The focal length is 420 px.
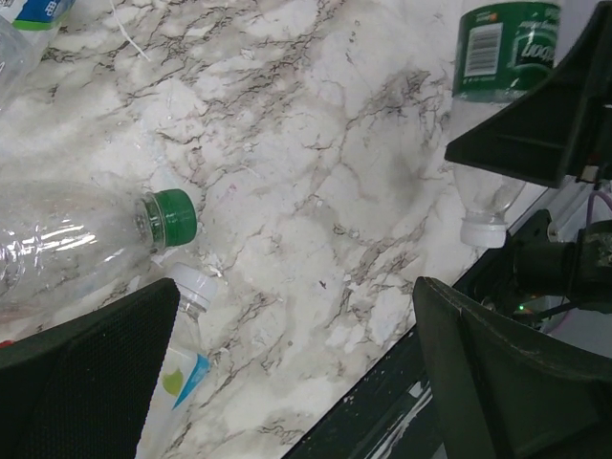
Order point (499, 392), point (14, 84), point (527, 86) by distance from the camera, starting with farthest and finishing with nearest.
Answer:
point (527, 86), point (14, 84), point (499, 392)

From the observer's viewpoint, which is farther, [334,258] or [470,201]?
[334,258]

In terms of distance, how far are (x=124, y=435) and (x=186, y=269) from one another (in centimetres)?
12.9

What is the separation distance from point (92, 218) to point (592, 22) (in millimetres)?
284

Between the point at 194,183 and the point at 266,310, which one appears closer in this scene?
the point at 194,183

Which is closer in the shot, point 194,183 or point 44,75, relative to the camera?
point 44,75

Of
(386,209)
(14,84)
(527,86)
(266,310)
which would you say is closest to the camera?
(14,84)

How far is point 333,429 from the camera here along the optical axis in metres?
0.335

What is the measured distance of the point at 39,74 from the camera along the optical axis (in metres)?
0.229

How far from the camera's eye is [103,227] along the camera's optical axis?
0.733 feet

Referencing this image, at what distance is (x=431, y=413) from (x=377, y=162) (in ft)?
0.823

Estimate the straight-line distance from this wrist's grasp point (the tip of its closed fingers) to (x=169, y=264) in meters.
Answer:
0.143

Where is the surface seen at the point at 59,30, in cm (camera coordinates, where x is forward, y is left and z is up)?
(23.5, 13.8, 11.2)

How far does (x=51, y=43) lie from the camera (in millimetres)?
232

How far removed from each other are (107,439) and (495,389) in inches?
3.54

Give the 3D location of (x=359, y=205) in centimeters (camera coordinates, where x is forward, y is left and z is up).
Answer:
(36.1, -4.6, 2.1)

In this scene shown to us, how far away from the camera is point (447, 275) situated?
427 millimetres

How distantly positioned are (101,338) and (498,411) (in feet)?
0.293

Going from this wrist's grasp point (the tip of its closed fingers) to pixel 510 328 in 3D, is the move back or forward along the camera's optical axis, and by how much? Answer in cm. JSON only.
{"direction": "back", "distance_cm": 5.4}

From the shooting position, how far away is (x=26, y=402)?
70 millimetres

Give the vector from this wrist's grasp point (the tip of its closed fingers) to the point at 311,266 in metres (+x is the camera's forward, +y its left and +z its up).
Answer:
(0.180, -0.009, -0.009)

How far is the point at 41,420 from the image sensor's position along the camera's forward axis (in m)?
0.075

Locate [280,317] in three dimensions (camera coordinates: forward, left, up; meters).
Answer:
(0.311, 0.019, -0.067)

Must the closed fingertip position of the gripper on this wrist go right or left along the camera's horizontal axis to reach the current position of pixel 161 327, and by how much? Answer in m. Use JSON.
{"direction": "left", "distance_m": 0.042}

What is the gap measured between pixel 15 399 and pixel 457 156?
0.281 metres

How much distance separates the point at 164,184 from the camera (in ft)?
0.872

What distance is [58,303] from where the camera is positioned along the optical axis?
0.668 feet
